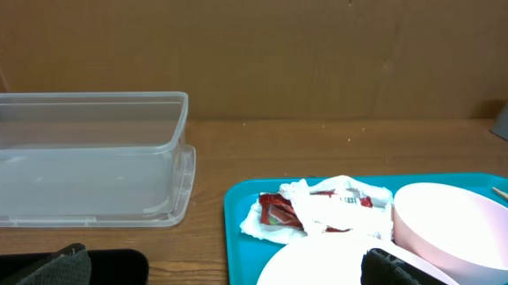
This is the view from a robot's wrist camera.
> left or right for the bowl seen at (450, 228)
Right.
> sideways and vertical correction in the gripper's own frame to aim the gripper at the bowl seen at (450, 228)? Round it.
0.25 m to the right and 0.14 m down.
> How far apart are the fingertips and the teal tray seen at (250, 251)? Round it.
~0.22 m.
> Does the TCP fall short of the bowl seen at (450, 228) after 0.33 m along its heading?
No.
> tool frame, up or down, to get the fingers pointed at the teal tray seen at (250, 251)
Down.
